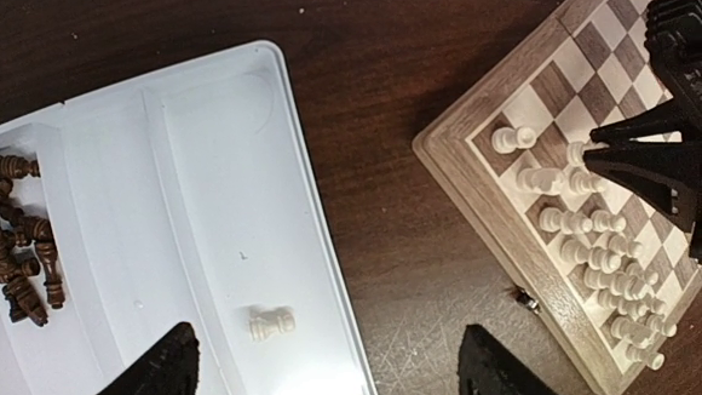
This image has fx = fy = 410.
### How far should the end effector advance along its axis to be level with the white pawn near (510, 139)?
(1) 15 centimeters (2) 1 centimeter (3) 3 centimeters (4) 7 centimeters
1

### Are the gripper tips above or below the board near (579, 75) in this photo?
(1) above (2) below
2

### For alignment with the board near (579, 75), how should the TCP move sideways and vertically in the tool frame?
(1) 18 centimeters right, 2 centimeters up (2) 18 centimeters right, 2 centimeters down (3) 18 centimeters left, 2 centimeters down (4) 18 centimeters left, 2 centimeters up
1

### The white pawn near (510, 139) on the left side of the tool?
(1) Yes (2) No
2

